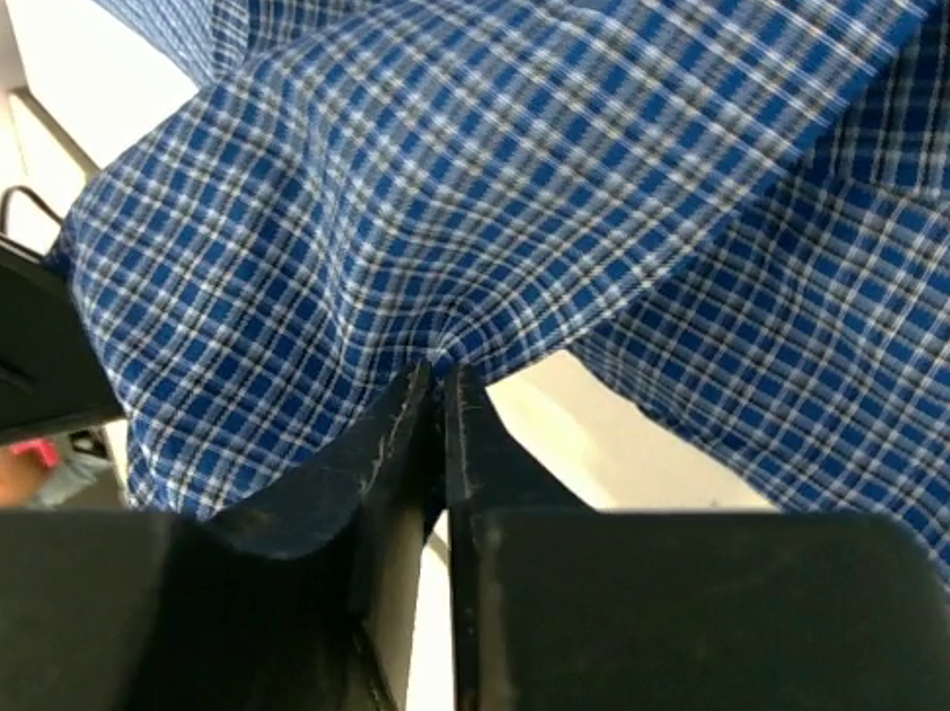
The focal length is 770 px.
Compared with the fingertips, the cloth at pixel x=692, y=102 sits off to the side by 4.2 centimeters right.
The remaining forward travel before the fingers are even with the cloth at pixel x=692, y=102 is 2.2 centimeters.
